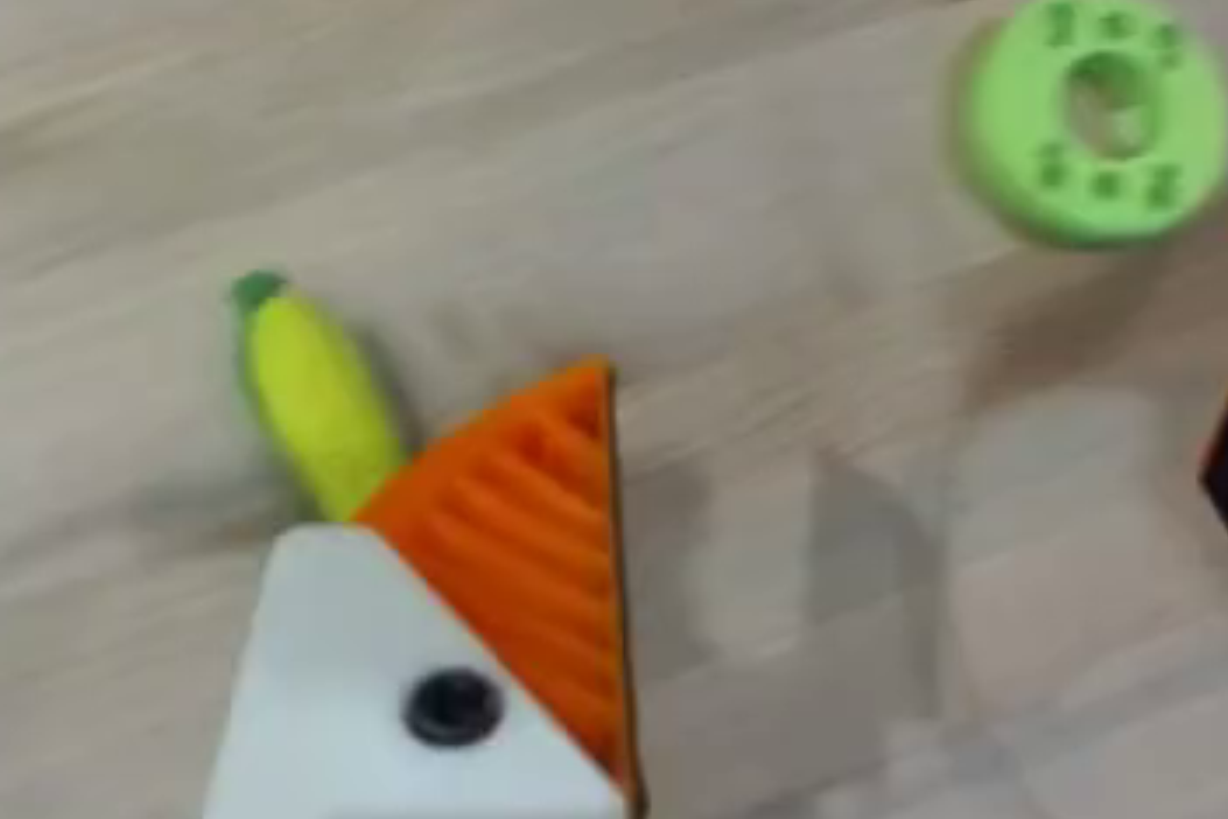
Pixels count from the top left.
(1) Tell me if the green holed disc would slide into a 6 cm opening without touching the sides.
Solution: no
(2) What is the distance between the camera and the green holed disc? Measure in centimetres.
Solution: 47.1
